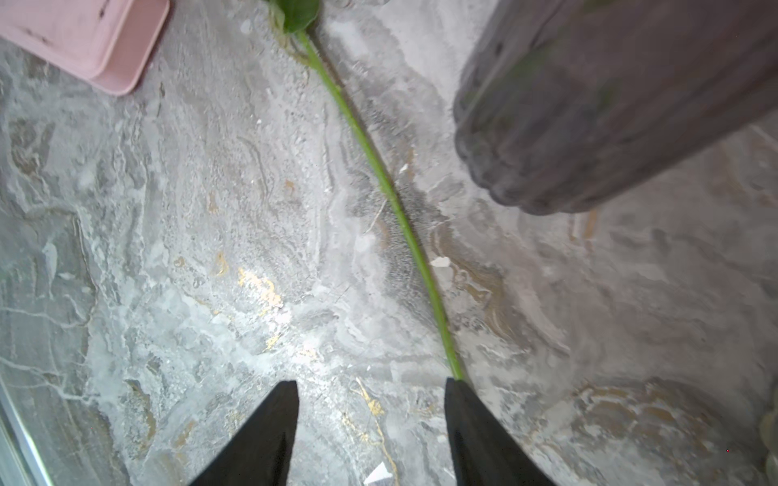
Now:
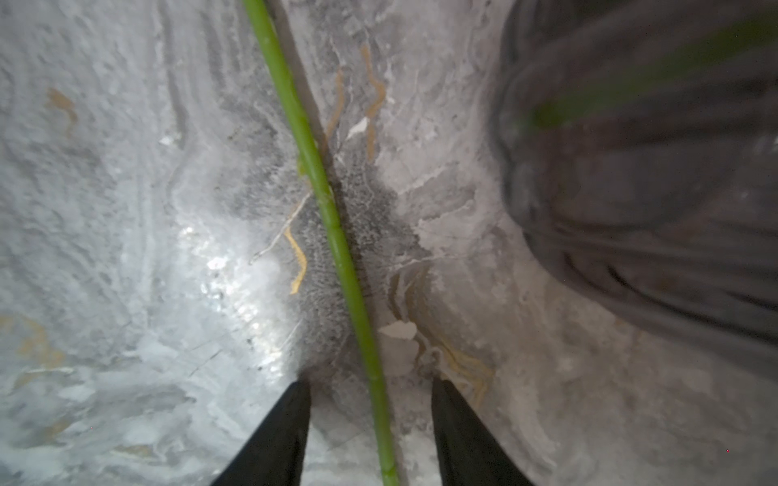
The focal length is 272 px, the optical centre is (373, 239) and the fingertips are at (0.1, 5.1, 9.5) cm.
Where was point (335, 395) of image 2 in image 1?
[411, 306]
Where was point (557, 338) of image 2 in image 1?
[536, 254]
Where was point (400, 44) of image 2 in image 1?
[416, 133]
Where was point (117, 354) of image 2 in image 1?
[302, 293]
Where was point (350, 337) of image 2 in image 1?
[414, 269]
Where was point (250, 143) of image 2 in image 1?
[359, 184]
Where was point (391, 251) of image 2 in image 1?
[428, 220]
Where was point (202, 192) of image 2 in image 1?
[340, 208]
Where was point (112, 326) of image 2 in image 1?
[301, 279]
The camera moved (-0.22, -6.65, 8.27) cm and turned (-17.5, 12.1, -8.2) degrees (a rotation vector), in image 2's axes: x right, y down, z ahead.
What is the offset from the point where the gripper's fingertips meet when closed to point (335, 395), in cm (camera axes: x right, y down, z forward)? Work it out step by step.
Same point in image 1: (411, 306)
Lens distortion: small
Corrected for the turn = (411, 306) rotated by (17.5, -12.1, 8.2) degrees = (349, 222)
Parallax in y = 222 − 395 = -173 px
Pixels from centre = 222 − 239 = -17 px
Depth = (focal length × move down − pixels from centre × move ahead) / parallax = (272 × (-6.65) − (-17) × 8.27) / (-173) = (-1808.8 − (-140.59)) / (-173) = -1668.21 / (-173) = 9.6 cm
Right of the camera ≈ -1.4 cm
Down from the camera ≈ 5.2 cm
Offset = (right, down, depth) − fingertips = (-1.4, 5.2, 9.6) − (0.1, 5.1, 9.5) = (-1.5, 0.1, 0.1) cm
Is that point where the fingertips would close? yes
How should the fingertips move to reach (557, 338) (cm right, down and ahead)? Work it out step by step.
Same point in image 1: (536, 254)
Lens distortion: small
Corrected for the turn = (536, 254) rotated by (17.5, -12.1, 8.2) degrees = (470, 190)
Parallax in y = 190 − 338 = -148 px
Pixels from centre = 190 − 239 = -49 px
Depth = (focal length × move down − pixels from centre × move ahead) / parallax = (272 × (-6.65) − (-49) × 8.27) / (-148) = (-1808.8 − (-405.23)) / (-148) = -1403.57 / (-148) = 9.5 cm
Right of the camera ≈ 6.4 cm
Down from the camera ≈ 3.2 cm
Offset = (right, down, depth) − fingertips = (6.4, 3.2, 9.5) − (0.1, 5.1, 9.5) = (6.3, -1.9, 0.0) cm
Is that point where the fingertips would close? no
